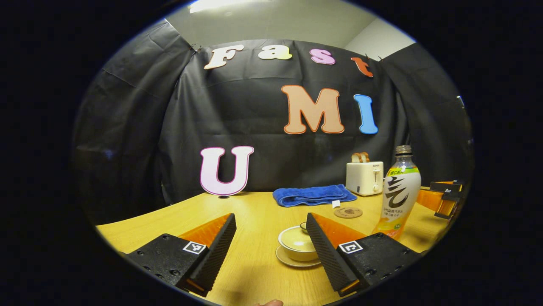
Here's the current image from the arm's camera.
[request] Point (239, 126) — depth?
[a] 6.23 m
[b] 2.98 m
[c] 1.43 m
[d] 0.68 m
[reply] [d]
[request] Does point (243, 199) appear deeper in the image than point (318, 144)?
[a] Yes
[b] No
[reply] [b]
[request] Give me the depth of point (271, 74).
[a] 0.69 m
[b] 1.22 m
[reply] [a]
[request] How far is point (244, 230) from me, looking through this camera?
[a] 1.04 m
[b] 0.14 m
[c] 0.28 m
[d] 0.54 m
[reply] [c]
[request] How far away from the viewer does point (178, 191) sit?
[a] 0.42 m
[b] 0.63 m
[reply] [b]
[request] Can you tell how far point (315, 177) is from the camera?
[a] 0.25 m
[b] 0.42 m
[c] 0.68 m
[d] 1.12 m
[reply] [c]
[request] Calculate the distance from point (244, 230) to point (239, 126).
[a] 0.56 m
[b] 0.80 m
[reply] [a]
